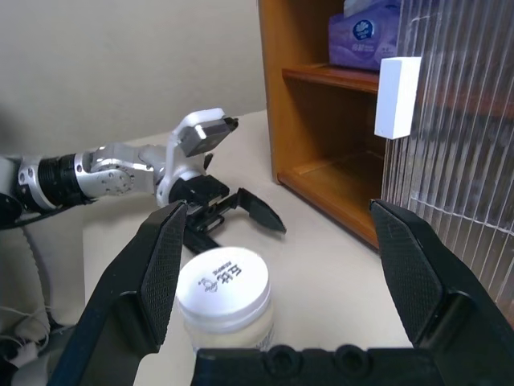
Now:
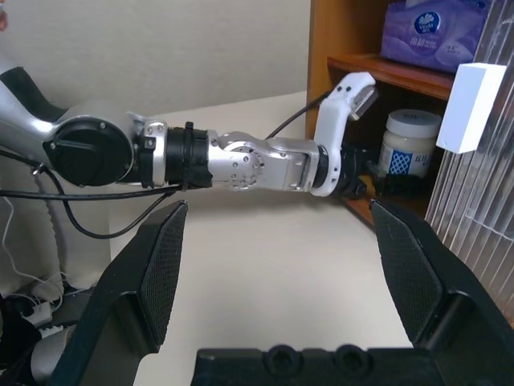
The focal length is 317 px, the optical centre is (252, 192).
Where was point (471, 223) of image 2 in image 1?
[417, 204]
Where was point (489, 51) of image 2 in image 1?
[406, 46]
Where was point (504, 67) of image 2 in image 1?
[419, 59]
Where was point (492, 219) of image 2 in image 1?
[432, 197]
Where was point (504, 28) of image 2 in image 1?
[414, 25]
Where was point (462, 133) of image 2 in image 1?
[393, 120]
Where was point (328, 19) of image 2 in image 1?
[277, 35]
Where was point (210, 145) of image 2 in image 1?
moved
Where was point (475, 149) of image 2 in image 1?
[408, 134]
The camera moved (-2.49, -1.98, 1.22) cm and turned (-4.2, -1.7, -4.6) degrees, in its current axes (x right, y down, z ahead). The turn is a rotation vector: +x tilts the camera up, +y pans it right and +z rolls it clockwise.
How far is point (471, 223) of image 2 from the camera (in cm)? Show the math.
Same point in image 1: (417, 204)
Lens distortion: small
With the camera's turn undone = (417, 204) rotated by (4.2, 1.7, 4.6) degrees = (428, 195)
Shift in x = 428 - 471 = -43 px
Pixels from centre = 428 - 252 = 176 px
Depth = (focal length * move right - pixels from centre * move ahead) / shift = (317 * (-2.49) - 176 * 1.22) / (-43) = (-789.33 - 214.72) / (-43) = -1004.05 / (-43) = 23.3 cm
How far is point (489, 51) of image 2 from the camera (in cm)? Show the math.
Same point in image 1: (406, 46)
Lens distortion: small
With the camera's turn undone = (406, 46) rotated by (4.2, 1.7, 4.6) degrees = (437, 28)
Shift in x = 437 - 489 = -52 px
Pixels from centre = 437 - 252 = 185 px
Depth = (focal length * move right - pixels from centre * move ahead) / shift = (317 * (-2.49) - 185 * 1.22) / (-52) = (-789.33 - 225.7) / (-52) = -1015.03 / (-52) = 19.5 cm
